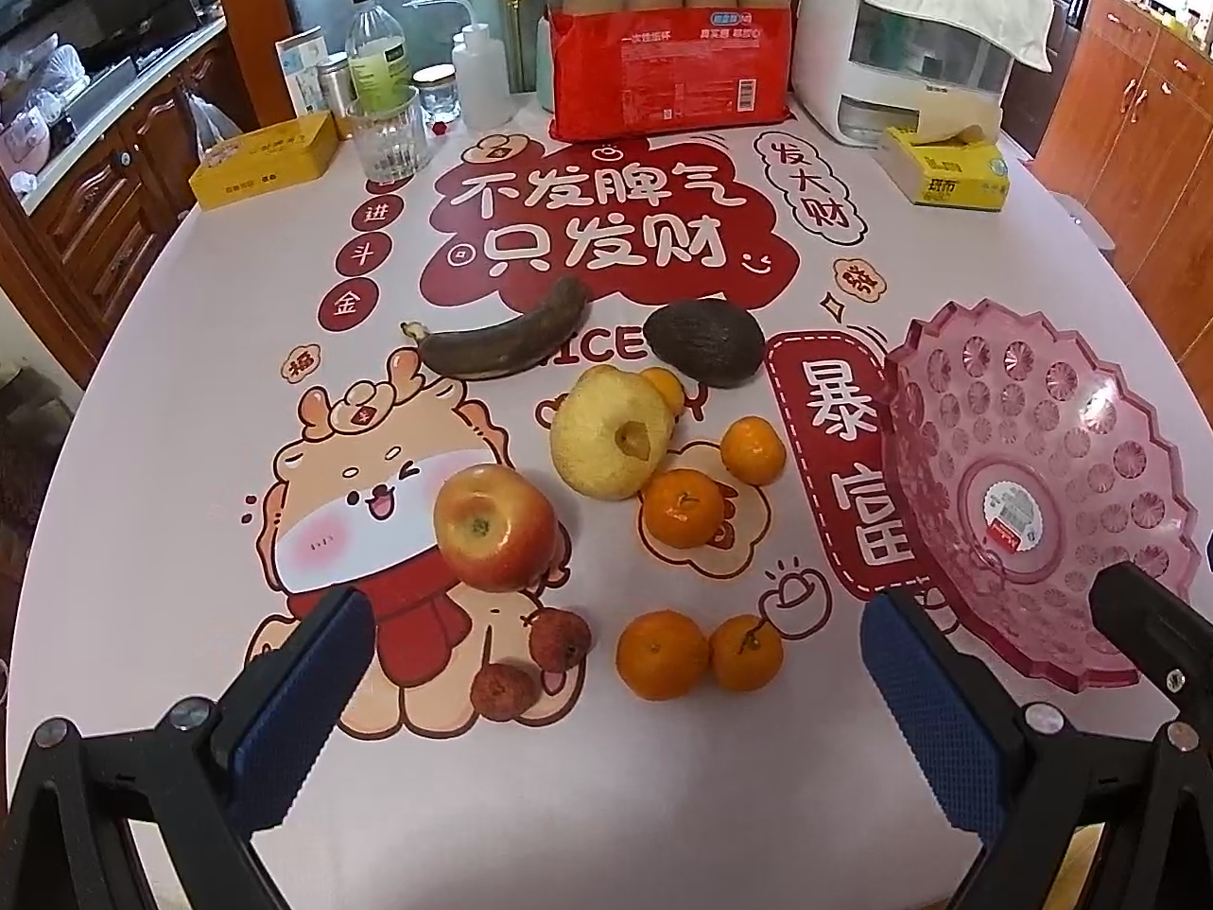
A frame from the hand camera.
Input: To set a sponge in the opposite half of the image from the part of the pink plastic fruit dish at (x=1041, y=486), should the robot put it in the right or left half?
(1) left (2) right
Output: 1
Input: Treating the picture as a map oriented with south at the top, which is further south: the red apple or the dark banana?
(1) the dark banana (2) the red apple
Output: 1
